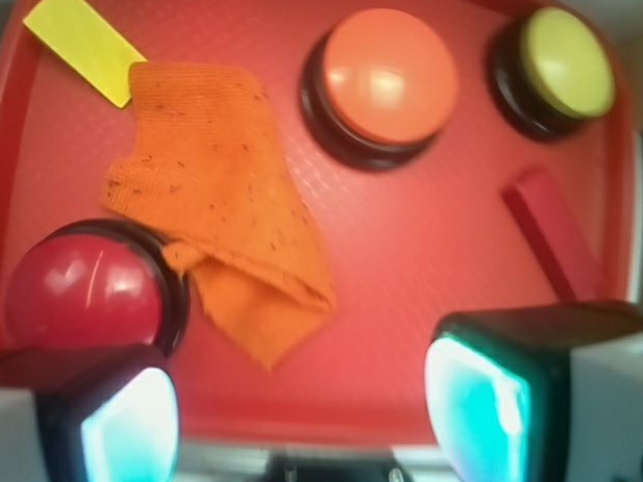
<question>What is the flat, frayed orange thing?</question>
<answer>A piece of cloth.</answer>
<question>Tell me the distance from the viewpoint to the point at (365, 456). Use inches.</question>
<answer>7.4 in</answer>
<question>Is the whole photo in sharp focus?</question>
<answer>No, it's blurry in places.</answer>
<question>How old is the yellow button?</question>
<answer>Can't tell from the photo.</answer>
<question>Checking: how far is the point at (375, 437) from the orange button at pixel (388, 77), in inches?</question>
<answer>7.7 in</answer>
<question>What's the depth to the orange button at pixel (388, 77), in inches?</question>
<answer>6.9 in</answer>
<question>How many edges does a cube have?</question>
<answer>A cube has twelve edges.</answer>
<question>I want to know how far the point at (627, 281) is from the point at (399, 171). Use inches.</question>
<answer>7.5 in</answer>
